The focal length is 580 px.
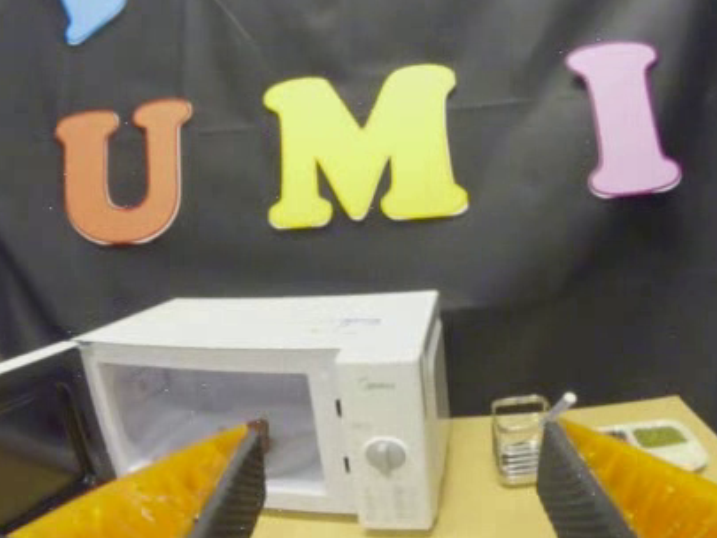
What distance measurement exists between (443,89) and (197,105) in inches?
18.14

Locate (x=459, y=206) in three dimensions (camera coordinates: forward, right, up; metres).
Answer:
(0.929, 0.169, 0.118)

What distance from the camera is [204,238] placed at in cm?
102.6

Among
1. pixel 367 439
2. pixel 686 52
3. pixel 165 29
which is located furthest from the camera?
pixel 165 29

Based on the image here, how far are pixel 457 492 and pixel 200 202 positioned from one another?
720 mm

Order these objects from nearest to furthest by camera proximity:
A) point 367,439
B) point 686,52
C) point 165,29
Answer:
point 367,439, point 686,52, point 165,29

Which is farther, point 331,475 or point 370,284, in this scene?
point 370,284

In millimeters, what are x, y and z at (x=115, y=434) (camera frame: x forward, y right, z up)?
(669, -319, -255)

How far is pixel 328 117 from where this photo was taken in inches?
37.99

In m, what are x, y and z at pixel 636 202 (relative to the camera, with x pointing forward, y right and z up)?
(0.851, 0.462, 0.116)

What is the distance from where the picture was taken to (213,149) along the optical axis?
100.1 cm

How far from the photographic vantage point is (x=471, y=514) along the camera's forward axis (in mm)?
583

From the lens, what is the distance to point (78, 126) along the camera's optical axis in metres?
1.019

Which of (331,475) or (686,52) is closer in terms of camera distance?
(331,475)

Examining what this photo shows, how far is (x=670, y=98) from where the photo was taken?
79.5 centimetres

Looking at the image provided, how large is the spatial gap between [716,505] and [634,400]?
3.057ft

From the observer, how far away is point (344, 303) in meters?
0.781

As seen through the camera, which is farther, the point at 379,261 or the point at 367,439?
the point at 379,261

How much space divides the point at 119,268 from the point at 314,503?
0.694 m

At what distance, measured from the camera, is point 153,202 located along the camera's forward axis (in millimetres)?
1033

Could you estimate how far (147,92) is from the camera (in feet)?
3.313

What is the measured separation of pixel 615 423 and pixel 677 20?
764 millimetres

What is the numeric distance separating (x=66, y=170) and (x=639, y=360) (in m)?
1.169
